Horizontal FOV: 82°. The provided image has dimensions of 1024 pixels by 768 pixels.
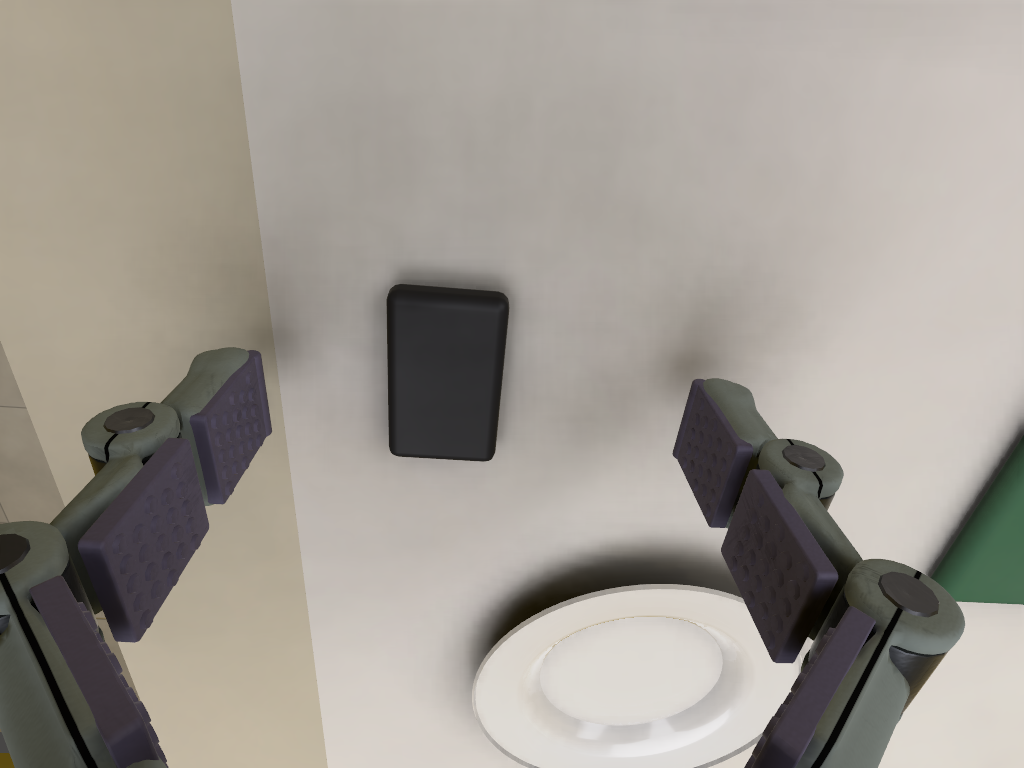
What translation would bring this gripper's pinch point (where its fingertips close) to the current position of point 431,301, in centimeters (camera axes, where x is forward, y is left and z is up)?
(0.1, 1.1, 2.6)

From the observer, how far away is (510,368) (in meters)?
0.16

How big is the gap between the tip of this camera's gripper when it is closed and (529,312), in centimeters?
3.0

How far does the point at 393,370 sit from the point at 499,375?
0.089 feet

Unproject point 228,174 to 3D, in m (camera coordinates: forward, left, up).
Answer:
(0.133, 0.064, 0.047)

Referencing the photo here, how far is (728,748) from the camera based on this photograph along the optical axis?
0.23m

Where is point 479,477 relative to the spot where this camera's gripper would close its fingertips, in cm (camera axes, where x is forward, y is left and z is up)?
(4.0, 0.2, -2.2)

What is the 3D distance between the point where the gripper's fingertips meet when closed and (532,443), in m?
0.04

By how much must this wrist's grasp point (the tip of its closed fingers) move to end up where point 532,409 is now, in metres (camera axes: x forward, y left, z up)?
(0.027, -0.014, -0.001)

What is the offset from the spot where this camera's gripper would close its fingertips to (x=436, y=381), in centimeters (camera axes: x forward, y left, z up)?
(1.2, 1.2, 0.7)

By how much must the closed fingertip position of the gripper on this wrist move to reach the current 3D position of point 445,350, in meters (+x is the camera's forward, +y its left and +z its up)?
(0.007, 0.009, 0.015)

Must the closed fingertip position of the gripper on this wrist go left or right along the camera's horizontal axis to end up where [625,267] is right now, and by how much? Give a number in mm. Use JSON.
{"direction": "right", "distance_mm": 36}

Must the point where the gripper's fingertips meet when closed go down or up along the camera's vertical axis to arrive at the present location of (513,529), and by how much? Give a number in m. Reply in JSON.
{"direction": "down", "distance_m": 0.041}

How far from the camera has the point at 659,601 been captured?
190 millimetres

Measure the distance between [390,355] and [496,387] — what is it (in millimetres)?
28

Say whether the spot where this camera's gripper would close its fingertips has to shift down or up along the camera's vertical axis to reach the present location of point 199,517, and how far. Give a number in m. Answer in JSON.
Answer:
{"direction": "down", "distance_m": 0.019}

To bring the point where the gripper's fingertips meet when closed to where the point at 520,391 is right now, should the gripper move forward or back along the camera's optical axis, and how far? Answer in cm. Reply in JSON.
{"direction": "forward", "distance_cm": 2.4}

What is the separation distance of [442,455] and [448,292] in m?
0.05

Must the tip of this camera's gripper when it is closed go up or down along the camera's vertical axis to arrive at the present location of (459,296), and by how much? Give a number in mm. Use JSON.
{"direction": "up", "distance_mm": 27}

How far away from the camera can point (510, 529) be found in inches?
7.50
